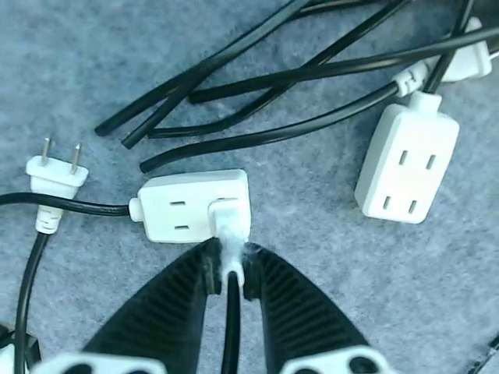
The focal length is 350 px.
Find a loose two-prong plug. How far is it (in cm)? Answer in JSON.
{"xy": [54, 175], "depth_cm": 16.6}
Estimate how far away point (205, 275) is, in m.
0.113
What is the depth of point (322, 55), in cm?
15.4
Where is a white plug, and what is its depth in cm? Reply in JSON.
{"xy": [229, 211], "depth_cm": 15.1}
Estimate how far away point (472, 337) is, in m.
0.202
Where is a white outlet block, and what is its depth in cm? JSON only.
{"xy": [175, 209], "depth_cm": 16.0}
